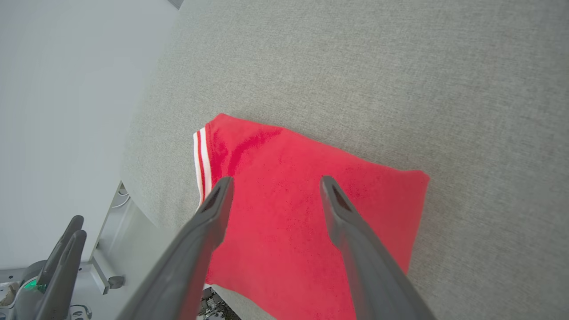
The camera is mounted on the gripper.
**Question:** Depth to the spot at (x=60, y=71), please. Answer in cm. No need to be exact. Don't use digits.
**Answer:** Sixty-two centimetres.

**Question:** Distance of the spot at (x=292, y=150) from the lens (cm)? No need to be exact. Don't use digits.
**Answer:** Nineteen centimetres.

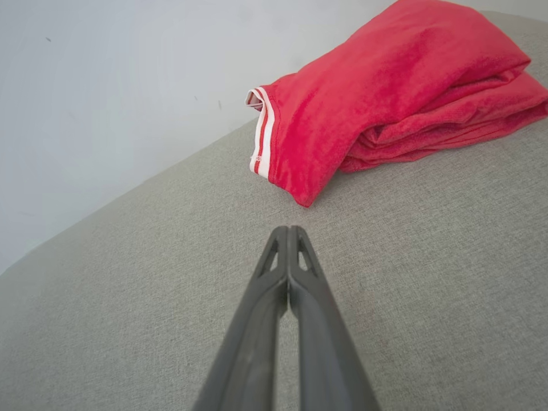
**Question:** Depth to the spot at (x=68, y=105), please. Answer in cm. No need to be exact. Don't use digits.
**Answer:** Fifty-five centimetres.

**Question:** Distance of the spot at (x=145, y=289) from the lens (cm)? No need to be exact. Don't use digits.
**Answer:** Twenty-seven centimetres.

